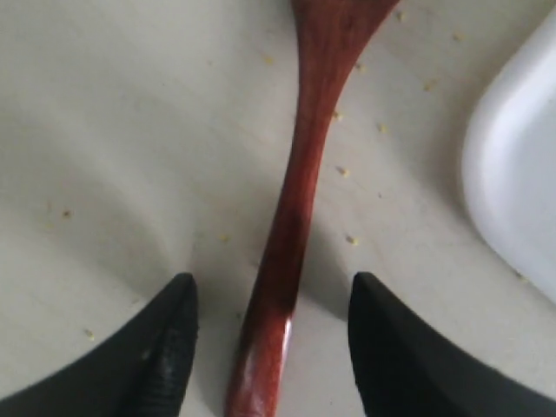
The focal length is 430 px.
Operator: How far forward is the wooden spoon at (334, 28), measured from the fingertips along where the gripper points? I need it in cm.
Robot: 2.1 centimeters.
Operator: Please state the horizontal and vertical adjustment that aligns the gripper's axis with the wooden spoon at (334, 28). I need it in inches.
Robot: Go 0.7 inches right and 2.8 inches up.
